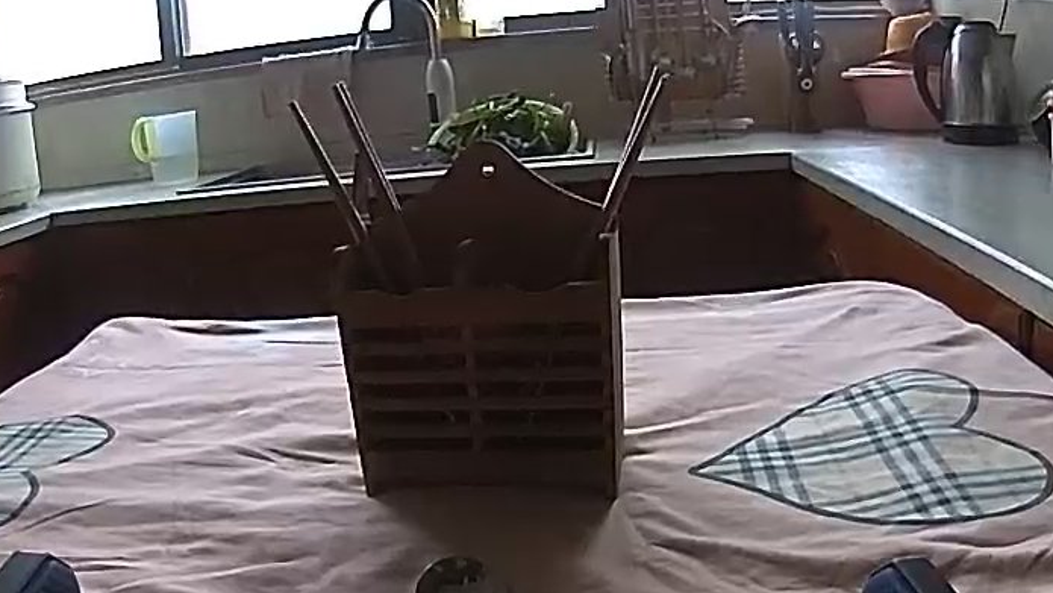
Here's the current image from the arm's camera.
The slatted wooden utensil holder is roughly 15 cm across.
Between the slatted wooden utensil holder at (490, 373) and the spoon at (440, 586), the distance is 13 cm.
